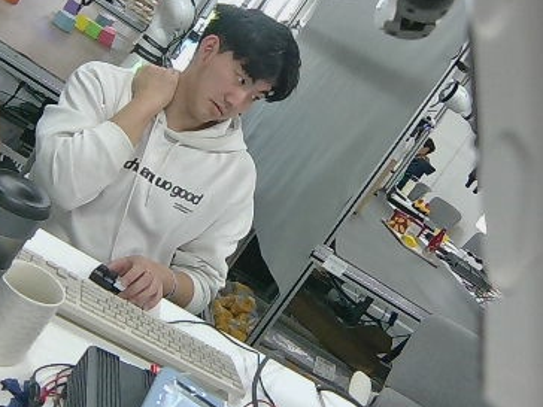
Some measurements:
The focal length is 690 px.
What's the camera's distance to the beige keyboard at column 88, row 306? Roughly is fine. About 1007 millimeters.
